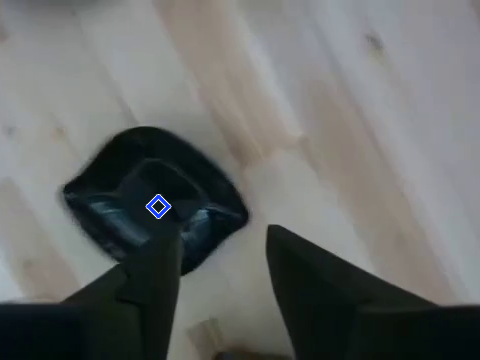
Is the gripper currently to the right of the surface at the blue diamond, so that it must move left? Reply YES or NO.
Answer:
YES
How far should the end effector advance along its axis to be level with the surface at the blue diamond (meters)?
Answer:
0.069 meters
